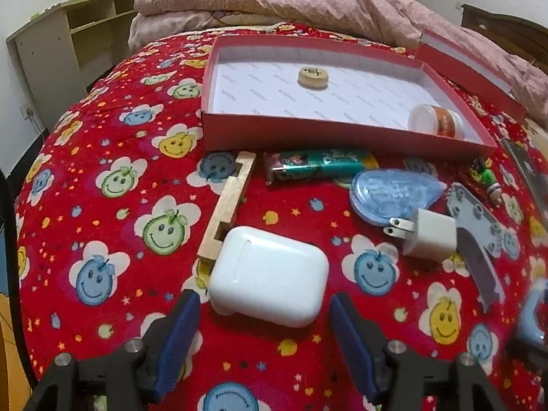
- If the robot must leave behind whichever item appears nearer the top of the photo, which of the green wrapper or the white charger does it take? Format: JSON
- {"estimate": "the white charger"}
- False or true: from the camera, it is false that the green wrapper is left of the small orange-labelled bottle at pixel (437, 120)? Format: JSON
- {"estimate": "false"}
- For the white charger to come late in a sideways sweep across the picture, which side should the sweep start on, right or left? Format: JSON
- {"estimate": "left"}
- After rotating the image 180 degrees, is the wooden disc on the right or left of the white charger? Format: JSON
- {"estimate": "right"}
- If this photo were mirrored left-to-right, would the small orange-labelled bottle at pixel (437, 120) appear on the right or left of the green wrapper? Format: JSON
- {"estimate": "left"}
